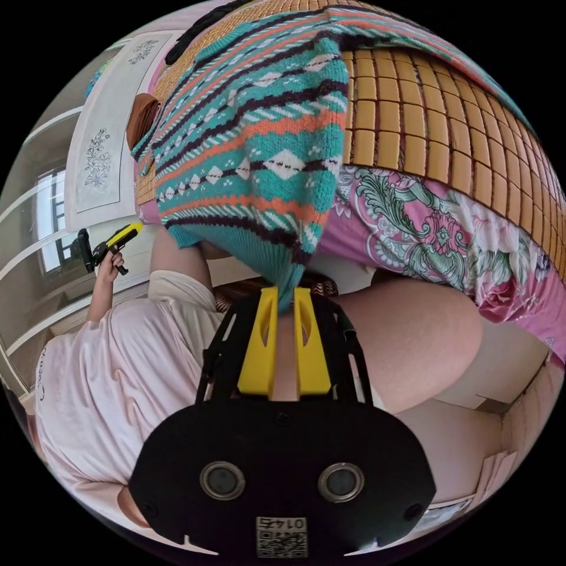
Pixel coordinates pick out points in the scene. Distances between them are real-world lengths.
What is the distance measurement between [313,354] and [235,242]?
0.777 feet

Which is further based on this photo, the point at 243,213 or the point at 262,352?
the point at 243,213

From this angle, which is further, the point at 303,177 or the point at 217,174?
the point at 217,174

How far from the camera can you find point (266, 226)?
0.184m

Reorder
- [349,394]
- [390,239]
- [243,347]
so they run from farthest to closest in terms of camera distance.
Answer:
[390,239], [243,347], [349,394]

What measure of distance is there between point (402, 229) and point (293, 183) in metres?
0.119

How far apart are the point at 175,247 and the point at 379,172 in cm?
53.0

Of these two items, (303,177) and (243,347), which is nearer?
(243,347)

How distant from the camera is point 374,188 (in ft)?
0.415

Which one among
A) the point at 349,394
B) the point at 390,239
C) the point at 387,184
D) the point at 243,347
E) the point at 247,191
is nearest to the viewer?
the point at 349,394

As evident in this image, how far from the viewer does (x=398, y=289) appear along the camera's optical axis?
6.17 inches

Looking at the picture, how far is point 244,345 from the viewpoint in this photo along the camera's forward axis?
0.076 meters

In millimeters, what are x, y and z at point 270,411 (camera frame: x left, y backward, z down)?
(4, -46, 40)

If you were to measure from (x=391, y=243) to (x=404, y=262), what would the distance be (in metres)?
0.028

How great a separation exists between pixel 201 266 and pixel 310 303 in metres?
0.454

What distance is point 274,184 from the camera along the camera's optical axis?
6.21 inches

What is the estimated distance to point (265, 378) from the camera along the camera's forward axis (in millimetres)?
62

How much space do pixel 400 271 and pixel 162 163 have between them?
58.7 centimetres

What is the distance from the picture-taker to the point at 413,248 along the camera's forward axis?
0.133m

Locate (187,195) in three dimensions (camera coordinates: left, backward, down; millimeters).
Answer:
(203, -282, -199)

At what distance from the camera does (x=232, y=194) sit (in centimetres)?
21.0

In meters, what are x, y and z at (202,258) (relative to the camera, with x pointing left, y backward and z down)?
(0.255, -0.483, -0.098)

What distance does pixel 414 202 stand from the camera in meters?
0.109
